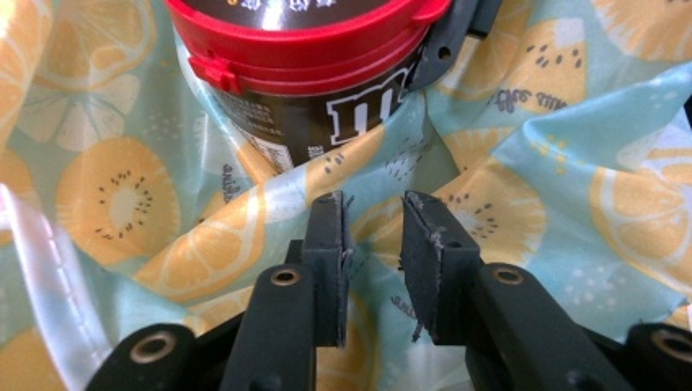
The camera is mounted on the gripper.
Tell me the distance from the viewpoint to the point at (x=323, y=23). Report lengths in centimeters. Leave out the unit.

8.3

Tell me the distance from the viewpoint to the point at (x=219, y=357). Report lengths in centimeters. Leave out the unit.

6.4

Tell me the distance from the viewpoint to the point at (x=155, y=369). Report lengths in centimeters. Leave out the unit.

5.1

